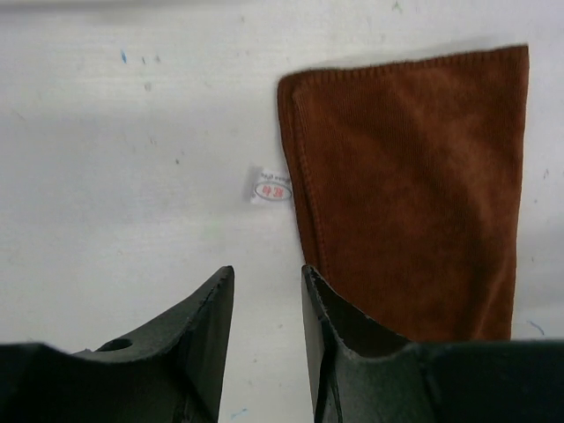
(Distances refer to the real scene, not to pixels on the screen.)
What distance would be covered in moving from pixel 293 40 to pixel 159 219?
0.14 metres

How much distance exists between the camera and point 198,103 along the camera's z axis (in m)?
0.20

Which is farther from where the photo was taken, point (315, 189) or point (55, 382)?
point (315, 189)

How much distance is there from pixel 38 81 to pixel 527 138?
309 millimetres

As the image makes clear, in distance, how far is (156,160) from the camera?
8.27 inches

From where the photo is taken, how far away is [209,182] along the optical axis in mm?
218

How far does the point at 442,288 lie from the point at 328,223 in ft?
0.33

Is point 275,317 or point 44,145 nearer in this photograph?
point 44,145

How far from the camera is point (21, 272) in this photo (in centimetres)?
22.1

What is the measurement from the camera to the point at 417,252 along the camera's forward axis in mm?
236

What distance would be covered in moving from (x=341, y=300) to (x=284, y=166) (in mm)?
131

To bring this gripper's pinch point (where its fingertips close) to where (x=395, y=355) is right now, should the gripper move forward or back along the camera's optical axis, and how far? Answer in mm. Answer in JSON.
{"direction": "back", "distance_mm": 109}

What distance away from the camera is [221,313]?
110 mm

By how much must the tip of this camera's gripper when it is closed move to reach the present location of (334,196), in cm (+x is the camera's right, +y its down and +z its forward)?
(3.8, -3.6, 7.2)

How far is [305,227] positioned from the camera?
227mm

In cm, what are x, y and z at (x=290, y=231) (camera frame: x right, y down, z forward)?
(0.2, 1.2, 23.4)

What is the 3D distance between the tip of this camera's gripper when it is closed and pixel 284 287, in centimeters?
10.3

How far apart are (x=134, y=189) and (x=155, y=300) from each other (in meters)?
0.08

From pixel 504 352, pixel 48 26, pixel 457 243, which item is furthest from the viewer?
pixel 457 243

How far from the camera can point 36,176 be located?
0.20m

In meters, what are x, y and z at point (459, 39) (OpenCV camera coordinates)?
(0.106, -0.108, 0.209)

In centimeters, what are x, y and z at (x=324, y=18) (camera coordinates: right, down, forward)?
(2.1, -11.4, 19.7)

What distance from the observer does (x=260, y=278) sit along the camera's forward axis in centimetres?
24.3

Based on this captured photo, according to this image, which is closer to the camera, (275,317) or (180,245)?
(180,245)

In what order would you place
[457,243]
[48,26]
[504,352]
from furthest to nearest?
[457,243], [48,26], [504,352]

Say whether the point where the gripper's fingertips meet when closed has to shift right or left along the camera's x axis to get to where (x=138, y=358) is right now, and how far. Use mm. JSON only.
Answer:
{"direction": "left", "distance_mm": 17}

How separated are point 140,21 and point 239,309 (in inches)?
7.52
